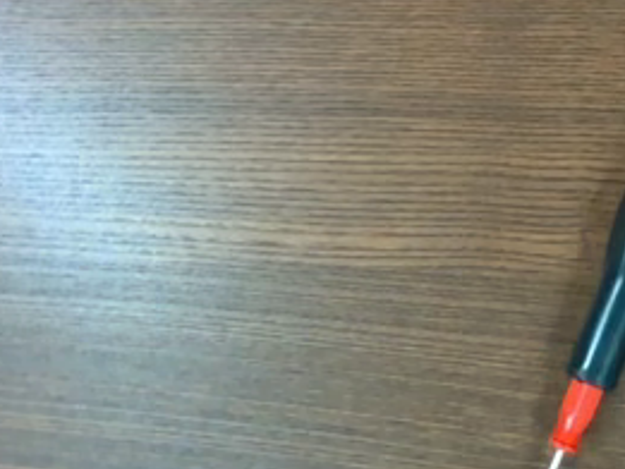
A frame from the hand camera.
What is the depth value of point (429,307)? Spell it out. twenty-six centimetres
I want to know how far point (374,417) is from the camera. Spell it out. twenty-six centimetres
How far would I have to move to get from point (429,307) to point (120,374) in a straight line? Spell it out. twelve centimetres
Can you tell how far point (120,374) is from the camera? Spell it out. thirty centimetres
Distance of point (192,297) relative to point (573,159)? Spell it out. fourteen centimetres
